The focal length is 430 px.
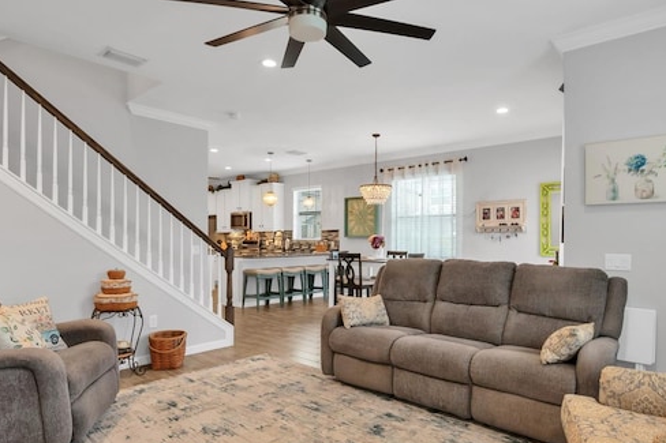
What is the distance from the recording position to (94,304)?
12.5 ft

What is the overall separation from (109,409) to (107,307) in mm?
975

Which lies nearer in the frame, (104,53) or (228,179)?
(104,53)

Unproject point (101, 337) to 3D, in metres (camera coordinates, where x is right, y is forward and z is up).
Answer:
(-1.66, 3.09, -0.84)

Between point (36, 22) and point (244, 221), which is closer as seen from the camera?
point (36, 22)

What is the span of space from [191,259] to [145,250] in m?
0.71

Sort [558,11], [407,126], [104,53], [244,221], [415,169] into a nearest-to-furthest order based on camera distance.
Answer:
[558,11] < [104,53] < [407,126] < [415,169] < [244,221]

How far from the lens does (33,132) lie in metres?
4.50

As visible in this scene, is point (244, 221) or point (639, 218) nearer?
point (639, 218)

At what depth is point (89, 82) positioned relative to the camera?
4889 millimetres

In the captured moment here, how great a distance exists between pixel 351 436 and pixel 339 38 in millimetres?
2411

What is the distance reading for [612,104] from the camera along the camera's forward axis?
3.25m

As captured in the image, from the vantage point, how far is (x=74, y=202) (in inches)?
185

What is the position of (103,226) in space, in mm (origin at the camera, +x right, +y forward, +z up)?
(-2537, 4830, -68)

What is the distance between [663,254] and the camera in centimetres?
300

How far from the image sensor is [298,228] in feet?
34.0

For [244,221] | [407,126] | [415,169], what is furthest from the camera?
[244,221]

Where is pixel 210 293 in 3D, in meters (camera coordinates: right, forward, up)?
(-1.41, 4.99, -0.84)

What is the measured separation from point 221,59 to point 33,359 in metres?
2.75

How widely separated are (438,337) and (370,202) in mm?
4056

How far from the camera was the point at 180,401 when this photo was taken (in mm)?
3184

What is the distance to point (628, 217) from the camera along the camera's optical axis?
3.16 m

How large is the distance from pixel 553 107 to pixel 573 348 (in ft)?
12.0
